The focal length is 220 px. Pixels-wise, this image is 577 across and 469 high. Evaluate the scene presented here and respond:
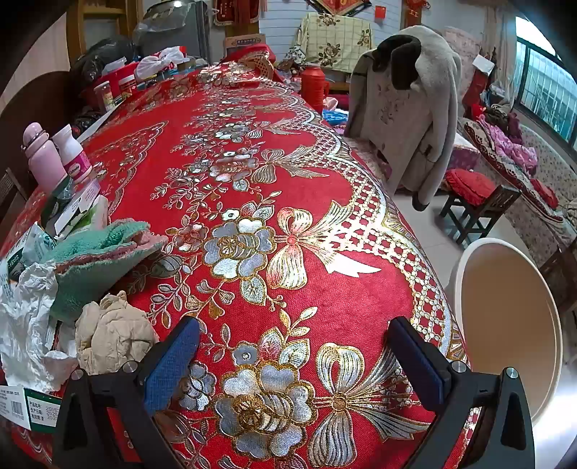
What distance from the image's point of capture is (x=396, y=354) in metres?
0.10

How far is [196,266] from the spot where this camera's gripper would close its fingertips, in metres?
0.07

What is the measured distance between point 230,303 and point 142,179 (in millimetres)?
200

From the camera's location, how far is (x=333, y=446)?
0.08 metres

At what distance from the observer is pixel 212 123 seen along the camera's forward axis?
29.3cm

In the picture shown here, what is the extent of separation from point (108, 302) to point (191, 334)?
0.190 ft

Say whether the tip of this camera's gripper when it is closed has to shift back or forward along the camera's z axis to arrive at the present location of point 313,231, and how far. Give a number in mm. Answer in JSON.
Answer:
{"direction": "forward", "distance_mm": 24}

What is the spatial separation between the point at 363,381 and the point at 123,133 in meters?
0.62

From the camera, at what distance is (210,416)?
85mm

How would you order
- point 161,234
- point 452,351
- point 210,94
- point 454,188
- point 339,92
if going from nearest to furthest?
1. point 452,351
2. point 161,234
3. point 210,94
4. point 454,188
5. point 339,92

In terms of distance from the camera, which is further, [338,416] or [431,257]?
[431,257]

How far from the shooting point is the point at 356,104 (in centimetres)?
78.2

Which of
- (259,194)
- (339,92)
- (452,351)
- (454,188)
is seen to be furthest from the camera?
(339,92)

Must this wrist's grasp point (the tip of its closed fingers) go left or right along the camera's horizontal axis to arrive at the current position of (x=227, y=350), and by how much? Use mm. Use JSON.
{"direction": "left", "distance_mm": 34}

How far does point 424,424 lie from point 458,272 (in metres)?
0.17

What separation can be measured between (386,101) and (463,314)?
76.0 centimetres

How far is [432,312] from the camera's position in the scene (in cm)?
11.5

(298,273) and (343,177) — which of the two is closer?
(298,273)

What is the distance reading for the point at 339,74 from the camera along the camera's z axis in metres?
1.99

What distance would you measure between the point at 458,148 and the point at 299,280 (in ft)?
5.43

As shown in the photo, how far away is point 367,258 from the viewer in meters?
0.14

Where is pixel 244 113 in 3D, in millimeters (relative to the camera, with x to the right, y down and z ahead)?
(-77, -243, 315)

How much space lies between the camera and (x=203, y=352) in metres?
0.10

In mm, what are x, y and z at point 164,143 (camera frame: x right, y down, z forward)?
(-188, -171, 265)

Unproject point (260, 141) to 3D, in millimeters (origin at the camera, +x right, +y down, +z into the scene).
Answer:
(-35, -137, 238)

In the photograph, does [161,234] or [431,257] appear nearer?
[161,234]

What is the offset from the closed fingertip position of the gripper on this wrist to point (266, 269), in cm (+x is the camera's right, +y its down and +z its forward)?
(-1.5, -2.9, 0.6)
